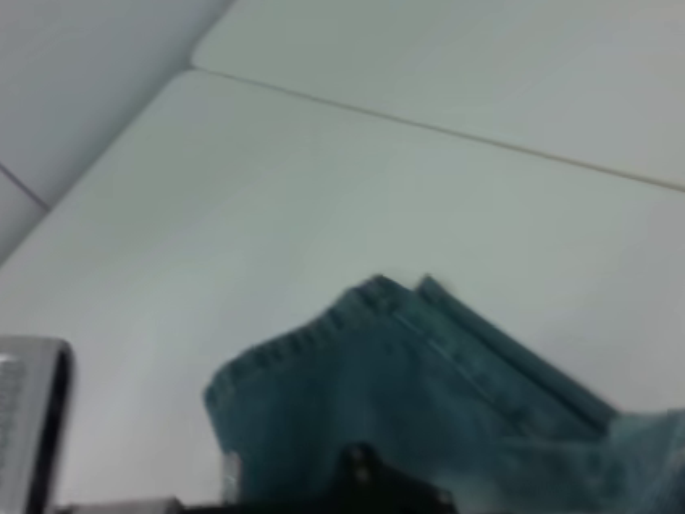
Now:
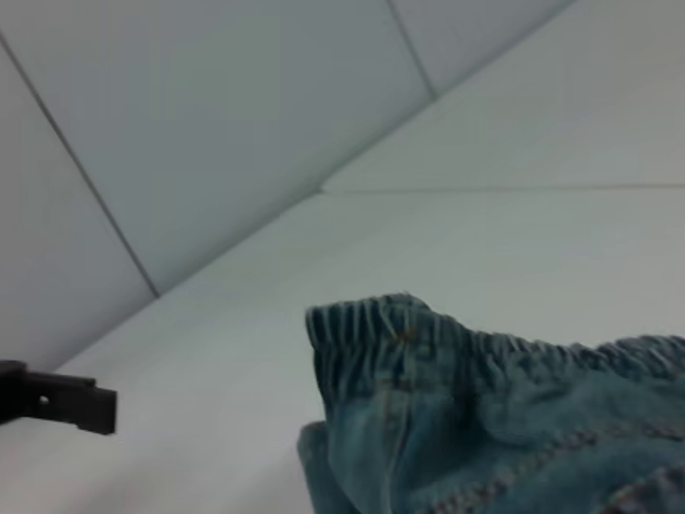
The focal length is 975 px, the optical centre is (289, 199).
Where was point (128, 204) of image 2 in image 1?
out of view
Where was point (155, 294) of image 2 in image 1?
[46, 208]
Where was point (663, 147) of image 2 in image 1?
[540, 85]
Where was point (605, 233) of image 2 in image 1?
[488, 222]
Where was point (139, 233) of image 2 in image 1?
[11, 152]
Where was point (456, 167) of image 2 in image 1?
[332, 59]
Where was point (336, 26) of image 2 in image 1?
out of view
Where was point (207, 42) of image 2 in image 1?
out of view
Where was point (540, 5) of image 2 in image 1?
out of view
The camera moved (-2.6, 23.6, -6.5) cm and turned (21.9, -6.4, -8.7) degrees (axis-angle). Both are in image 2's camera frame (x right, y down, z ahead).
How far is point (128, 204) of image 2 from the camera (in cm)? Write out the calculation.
In image 1: out of view, so can't triangulate
Depth by eye ≈ 93.5 cm
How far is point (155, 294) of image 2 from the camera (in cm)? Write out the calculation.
In image 1: (46, 208)
Lens distortion: small
With the camera's turn undone = (46, 208) rotated by (-21.9, 6.4, 8.7) degrees = (118, 563)
Parallax in y = 563 − 294 = 269 px
Pixels from centre = 563 − 199 = 364 px
Depth = (focal length × move down − pixels from centre × move ahead) / parallax = (975 × 23.6 − 364 × (-6.5)) / 269 = (23010 − (-2366)) / 269 = 25376 / 269 = 94.3 cm
